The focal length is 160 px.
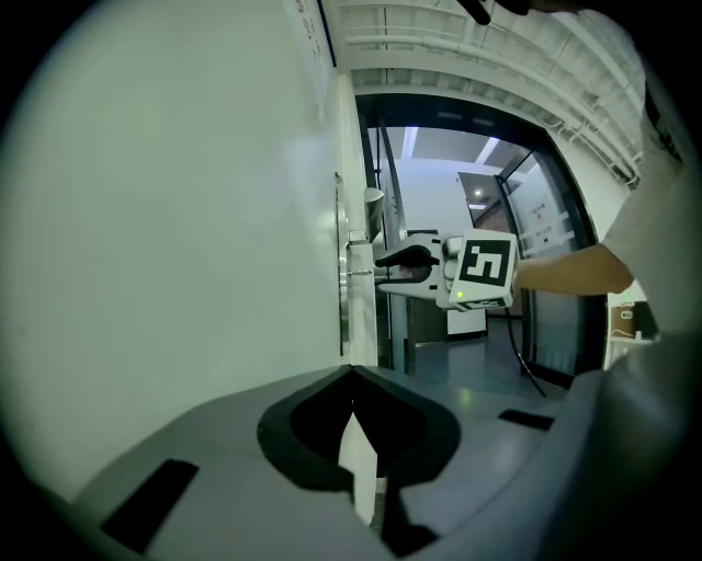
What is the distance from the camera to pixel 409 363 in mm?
642

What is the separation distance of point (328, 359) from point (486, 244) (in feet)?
0.74

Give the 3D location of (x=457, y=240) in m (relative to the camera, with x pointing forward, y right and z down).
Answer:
(0.185, 0.137, -0.051)

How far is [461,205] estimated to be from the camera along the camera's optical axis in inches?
124.74

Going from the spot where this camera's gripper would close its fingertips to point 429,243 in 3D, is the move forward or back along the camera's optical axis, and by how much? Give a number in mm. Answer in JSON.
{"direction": "forward", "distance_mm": 120}

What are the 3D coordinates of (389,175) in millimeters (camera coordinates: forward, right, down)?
(774, 214, -553)

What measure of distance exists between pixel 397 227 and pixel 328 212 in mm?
581

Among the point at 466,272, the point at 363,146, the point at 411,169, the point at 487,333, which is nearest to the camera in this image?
the point at 466,272

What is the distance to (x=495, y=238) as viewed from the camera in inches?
5.74

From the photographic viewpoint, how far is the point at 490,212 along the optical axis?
3253 millimetres

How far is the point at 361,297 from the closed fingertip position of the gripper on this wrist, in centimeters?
23.0

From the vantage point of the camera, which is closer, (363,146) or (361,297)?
(361,297)

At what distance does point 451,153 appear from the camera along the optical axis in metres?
3.12

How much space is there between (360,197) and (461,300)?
1.118ft

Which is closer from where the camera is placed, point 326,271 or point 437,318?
point 326,271

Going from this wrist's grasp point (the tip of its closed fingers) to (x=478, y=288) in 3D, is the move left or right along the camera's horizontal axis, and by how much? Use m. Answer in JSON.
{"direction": "right", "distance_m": 0.131}

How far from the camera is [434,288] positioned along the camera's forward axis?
0.720 feet

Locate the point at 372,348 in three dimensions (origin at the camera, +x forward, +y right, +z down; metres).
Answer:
(0.369, 0.054, 0.161)

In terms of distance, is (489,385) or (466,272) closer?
(466,272)

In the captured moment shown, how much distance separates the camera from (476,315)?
279.6cm

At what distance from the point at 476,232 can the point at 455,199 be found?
13.815ft

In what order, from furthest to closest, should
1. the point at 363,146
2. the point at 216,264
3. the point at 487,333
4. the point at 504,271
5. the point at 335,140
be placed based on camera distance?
the point at 487,333 → the point at 363,146 → the point at 335,140 → the point at 504,271 → the point at 216,264

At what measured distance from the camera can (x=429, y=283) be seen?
221 millimetres

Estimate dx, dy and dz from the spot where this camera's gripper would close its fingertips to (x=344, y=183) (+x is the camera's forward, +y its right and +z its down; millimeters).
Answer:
(261, -19, -292)

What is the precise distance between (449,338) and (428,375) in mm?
1471

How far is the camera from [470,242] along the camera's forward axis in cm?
16.8

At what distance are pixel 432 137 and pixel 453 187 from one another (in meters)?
1.27
